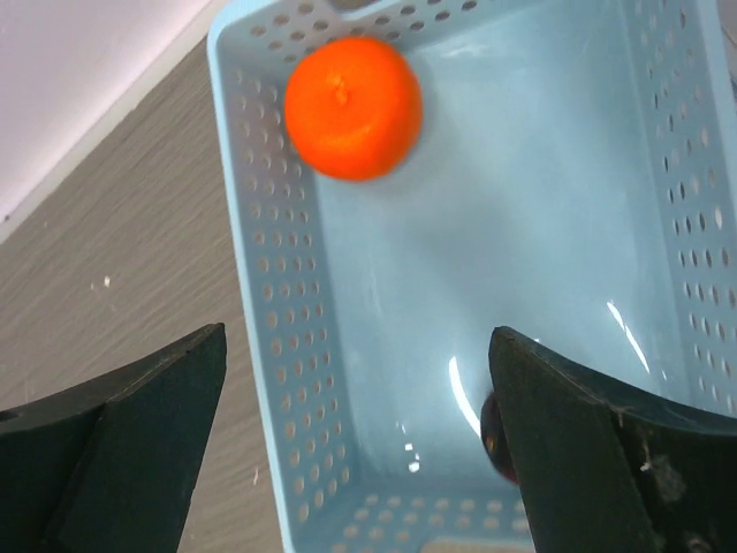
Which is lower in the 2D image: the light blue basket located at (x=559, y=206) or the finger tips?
the finger tips

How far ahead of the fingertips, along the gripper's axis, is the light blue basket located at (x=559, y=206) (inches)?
4.1 in

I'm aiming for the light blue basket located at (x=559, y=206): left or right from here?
right

